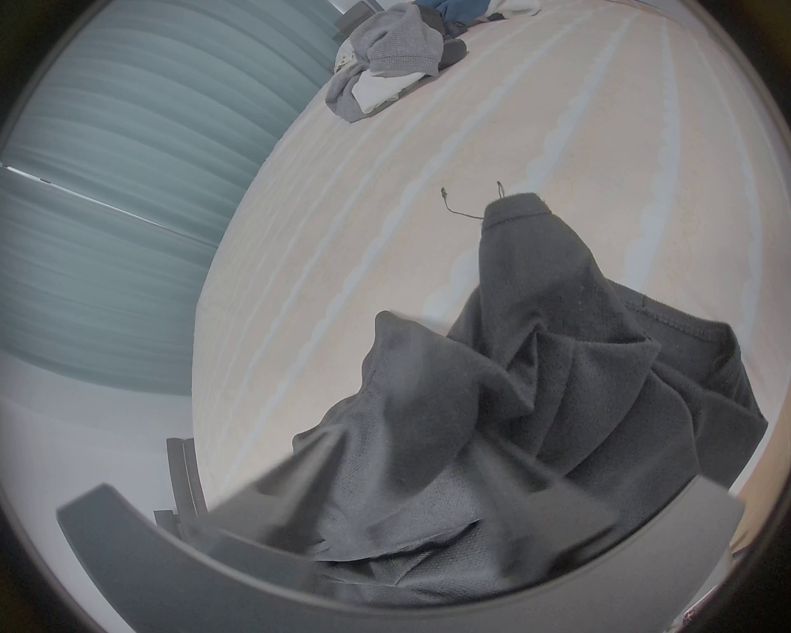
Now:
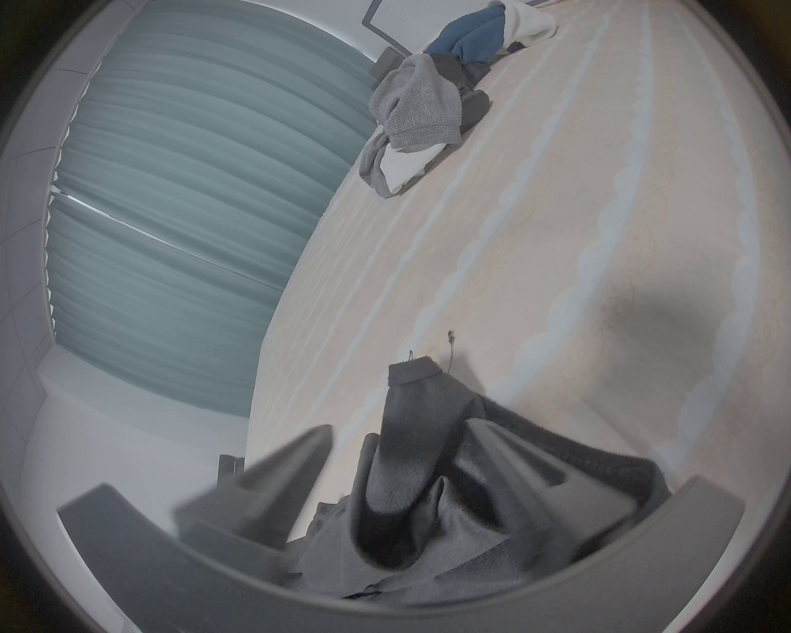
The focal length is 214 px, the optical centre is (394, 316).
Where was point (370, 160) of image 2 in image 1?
[340, 88]
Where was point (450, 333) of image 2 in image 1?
[443, 190]
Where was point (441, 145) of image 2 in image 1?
[420, 74]
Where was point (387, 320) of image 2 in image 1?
[365, 206]
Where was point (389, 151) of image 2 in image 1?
[366, 76]
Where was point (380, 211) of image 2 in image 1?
[345, 133]
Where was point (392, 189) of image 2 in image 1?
[364, 109]
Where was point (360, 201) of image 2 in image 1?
[319, 131]
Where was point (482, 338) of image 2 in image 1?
[472, 191]
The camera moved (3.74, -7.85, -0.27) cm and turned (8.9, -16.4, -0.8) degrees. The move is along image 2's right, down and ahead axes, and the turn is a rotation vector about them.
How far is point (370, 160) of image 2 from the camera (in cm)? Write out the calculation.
Same point in image 1: (340, 88)
Lens distortion: too large to triangulate
Depth by eye ≈ 33.0 cm
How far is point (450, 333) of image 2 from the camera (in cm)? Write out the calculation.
Same point in image 1: (443, 190)
Lens distortion: too large to triangulate
Depth by eye ≈ 14.2 cm
